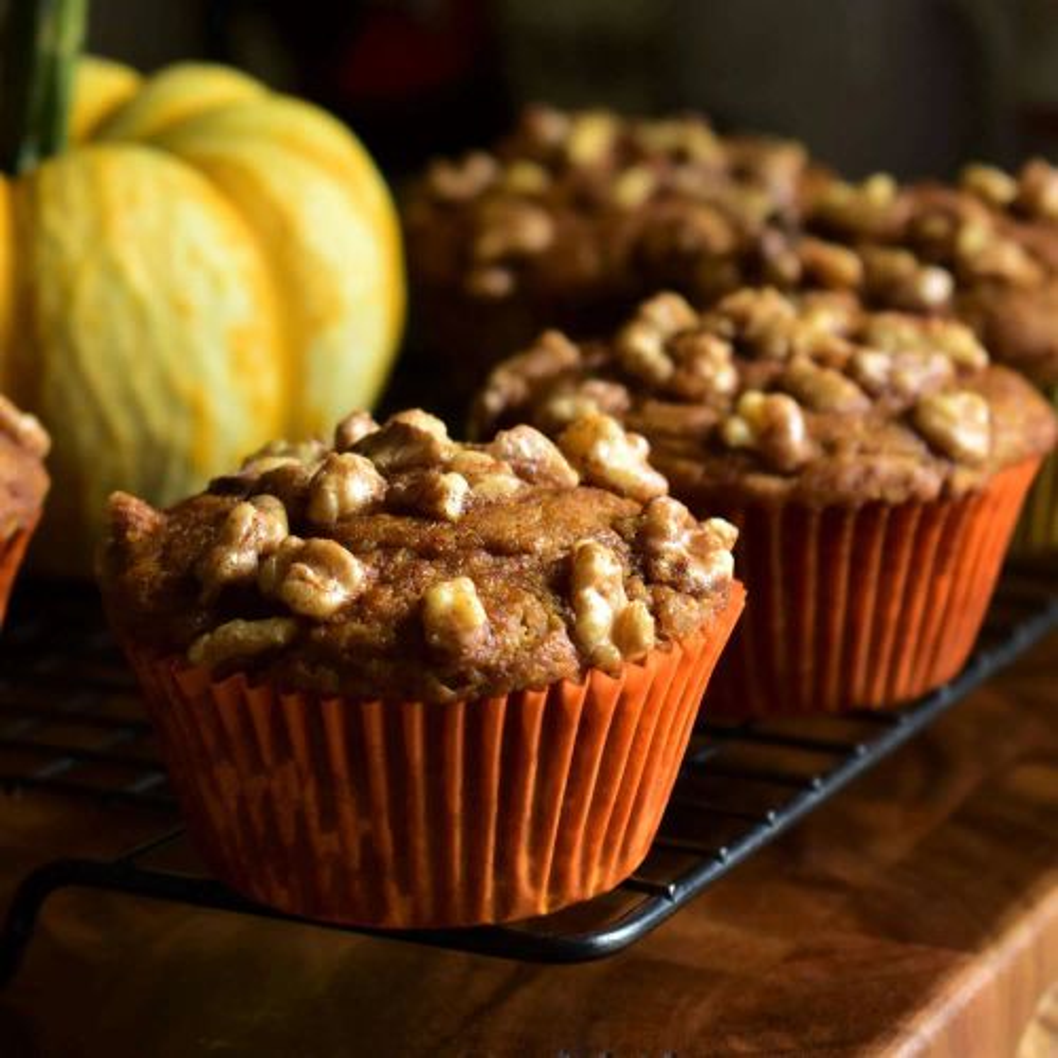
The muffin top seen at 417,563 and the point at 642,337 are 9 cm apart.
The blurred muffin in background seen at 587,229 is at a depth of 53 cm.
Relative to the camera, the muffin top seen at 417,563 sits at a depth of 36 cm.
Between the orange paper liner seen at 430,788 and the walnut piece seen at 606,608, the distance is 3 cm.
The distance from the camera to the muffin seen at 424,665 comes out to 35 cm.
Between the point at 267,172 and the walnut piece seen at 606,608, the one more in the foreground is the walnut piece seen at 606,608.
